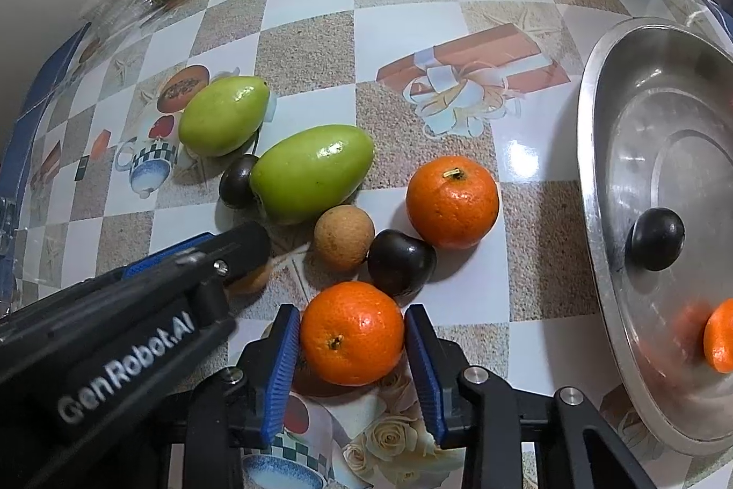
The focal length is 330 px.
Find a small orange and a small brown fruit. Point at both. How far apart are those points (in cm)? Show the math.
Small orange: at (351, 329), depth: about 10.7 cm
Small brown fruit: at (345, 229), depth: about 12.8 cm
Offset in the image plane: about 3.3 cm
Depth offset = 12.8 - 10.7 = 2.1 cm
Straight-line distance = sqrt(offset in the image plane^2 + depth offset^2) = sqrt(3.3^2 + 2.1^2) = 3.9 cm
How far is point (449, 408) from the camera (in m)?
0.068
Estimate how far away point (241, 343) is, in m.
0.152
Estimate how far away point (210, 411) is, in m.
0.062
